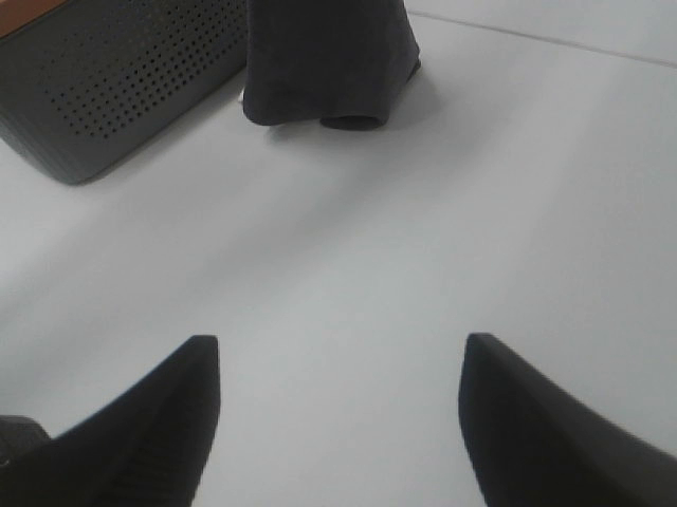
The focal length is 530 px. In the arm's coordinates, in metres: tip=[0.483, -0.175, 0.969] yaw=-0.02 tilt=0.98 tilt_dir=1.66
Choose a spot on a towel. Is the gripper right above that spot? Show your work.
Towel: pixel (329, 54)
Going straight down, the gripper lands: below the picture
Error right in the picture ≈ -0.022 m
Error up in the picture ≈ 0.294 m
Picture right, in the arm's axes = (cos(yaw), sin(yaw)) = (cos(-0.02), sin(-0.02)) = (1.000, -0.020)
Picture up, in the arm's axes = (-sin(yaw), cos(yaw)) = (0.020, 1.000)
Move = error right × picture right + error up × picture up = -0.022 × (1.000, -0.020) + 0.294 × (0.020, 1.000) = (-0.016, 0.294) m
Goal = tip + move = (0.483, -0.175) + (-0.016, 0.294) = (0.467, 0.119) m
Length of the move = √((-0.016)² + 0.294²) = 0.294 m
Lined up (within 0.02 m)? 0.294 ≥ 0.02, so no
